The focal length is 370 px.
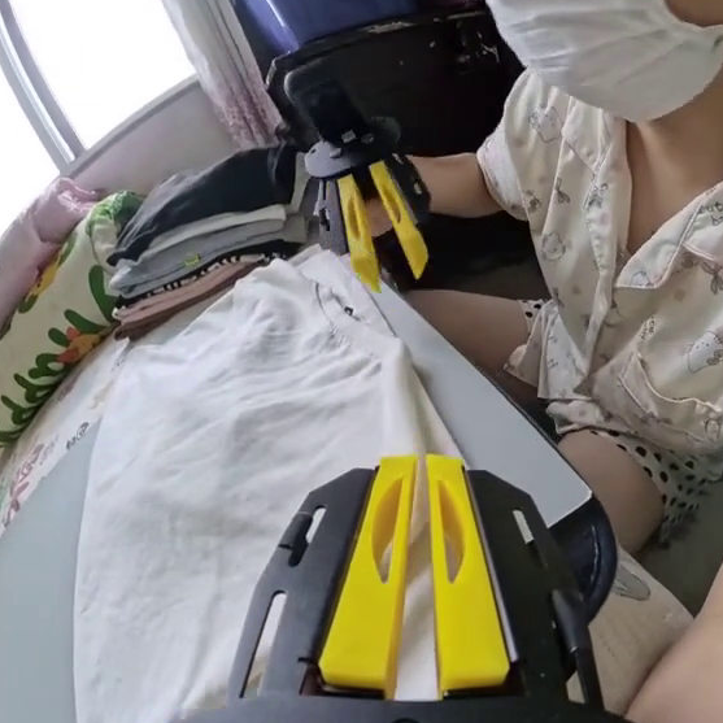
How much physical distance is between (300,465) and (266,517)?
5.9 cm

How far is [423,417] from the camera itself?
31.3 cm

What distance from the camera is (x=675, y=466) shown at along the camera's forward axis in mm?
445

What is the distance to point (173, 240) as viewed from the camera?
901 mm

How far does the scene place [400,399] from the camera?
324mm

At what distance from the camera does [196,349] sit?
65.6cm

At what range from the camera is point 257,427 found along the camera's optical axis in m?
0.40

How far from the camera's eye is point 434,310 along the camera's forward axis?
3.077ft

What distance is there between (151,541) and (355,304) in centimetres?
40.6

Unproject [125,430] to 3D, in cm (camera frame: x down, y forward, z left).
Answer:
(9.5, 56.2, 41.2)

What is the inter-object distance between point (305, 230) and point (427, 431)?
2.472ft

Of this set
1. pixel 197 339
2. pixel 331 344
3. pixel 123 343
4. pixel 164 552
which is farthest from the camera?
pixel 123 343

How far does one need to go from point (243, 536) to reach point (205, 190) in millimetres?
876

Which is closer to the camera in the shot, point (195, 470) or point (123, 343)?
point (195, 470)

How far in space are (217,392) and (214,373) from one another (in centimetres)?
5.4

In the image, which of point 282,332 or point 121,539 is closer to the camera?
point 121,539

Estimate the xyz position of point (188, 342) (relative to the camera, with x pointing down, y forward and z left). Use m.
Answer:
(-0.051, 0.711, 0.348)

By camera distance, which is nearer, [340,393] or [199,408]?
[340,393]

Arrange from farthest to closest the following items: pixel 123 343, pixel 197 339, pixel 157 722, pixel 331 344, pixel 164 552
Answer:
pixel 123 343 > pixel 197 339 > pixel 331 344 > pixel 164 552 > pixel 157 722

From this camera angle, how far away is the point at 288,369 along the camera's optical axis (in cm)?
46.6

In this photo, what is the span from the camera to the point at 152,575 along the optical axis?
332mm

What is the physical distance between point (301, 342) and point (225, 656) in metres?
0.38

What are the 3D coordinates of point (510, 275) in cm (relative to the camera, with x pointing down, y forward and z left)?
(-45.8, 174.6, -73.0)
